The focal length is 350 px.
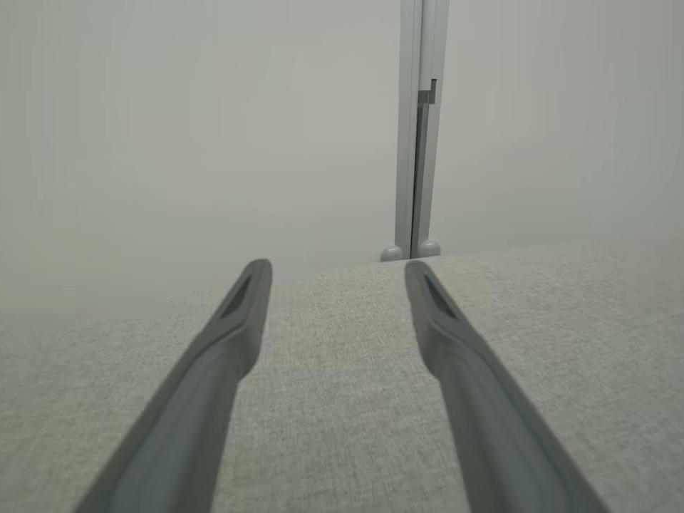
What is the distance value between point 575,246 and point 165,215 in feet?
1.711

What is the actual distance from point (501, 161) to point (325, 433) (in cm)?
56.0

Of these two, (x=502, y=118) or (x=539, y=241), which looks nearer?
(x=502, y=118)

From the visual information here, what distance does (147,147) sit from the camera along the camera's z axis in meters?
0.475

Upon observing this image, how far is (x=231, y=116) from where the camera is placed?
1.554 feet

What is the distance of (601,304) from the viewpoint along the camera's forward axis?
20.9 cm

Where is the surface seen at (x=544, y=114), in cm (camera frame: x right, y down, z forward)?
(32.8, -23.0, 54.5)

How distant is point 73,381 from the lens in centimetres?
18.0

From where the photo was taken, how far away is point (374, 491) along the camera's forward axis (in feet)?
0.395

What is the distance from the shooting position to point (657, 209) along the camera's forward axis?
26.06 inches

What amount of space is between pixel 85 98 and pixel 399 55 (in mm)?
420

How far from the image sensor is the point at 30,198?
48.1cm

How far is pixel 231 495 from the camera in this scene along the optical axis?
122mm

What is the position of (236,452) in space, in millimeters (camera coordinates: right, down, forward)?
(-42, 77, 137)

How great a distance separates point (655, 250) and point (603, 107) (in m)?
0.405

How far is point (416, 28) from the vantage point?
1.523 ft

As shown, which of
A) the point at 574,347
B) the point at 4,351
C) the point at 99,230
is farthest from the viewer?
the point at 99,230

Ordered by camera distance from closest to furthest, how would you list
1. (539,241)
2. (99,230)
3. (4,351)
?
(4,351) < (99,230) < (539,241)

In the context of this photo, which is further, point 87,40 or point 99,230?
point 99,230

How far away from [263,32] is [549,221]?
577 mm

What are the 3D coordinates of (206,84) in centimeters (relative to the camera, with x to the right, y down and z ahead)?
(-17.9, -22.7, 45.2)

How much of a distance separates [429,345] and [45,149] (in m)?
0.588
